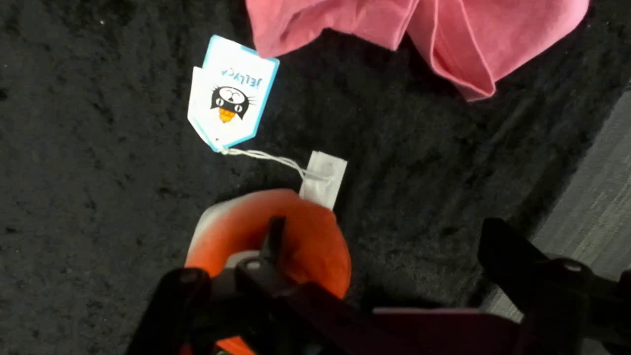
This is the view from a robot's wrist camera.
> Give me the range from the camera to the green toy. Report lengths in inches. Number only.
green toy not visible
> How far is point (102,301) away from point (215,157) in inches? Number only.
4.9
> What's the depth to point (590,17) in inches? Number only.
7.4
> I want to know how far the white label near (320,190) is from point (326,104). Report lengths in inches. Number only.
2.0
